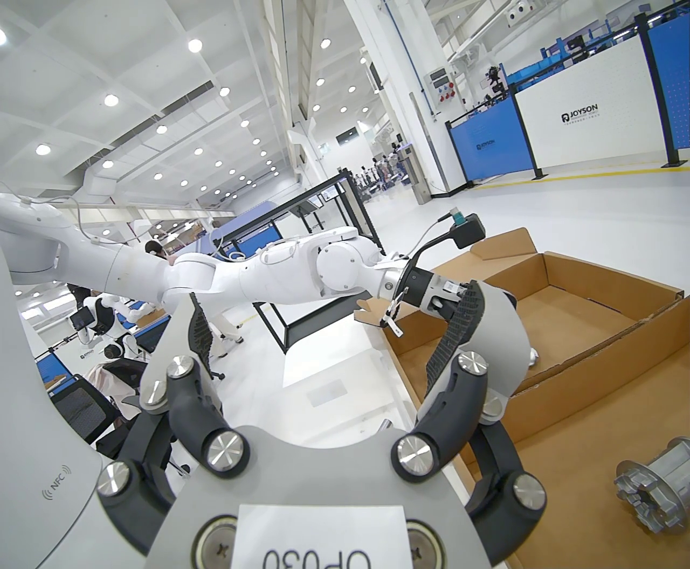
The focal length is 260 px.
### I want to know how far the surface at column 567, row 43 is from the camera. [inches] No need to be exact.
127

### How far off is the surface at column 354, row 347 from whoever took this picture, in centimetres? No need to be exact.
58

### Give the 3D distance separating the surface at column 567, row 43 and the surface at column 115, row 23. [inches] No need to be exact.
228

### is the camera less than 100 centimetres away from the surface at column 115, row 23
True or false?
false

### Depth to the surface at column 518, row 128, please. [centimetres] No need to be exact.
310

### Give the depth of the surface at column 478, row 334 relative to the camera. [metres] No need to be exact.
0.08

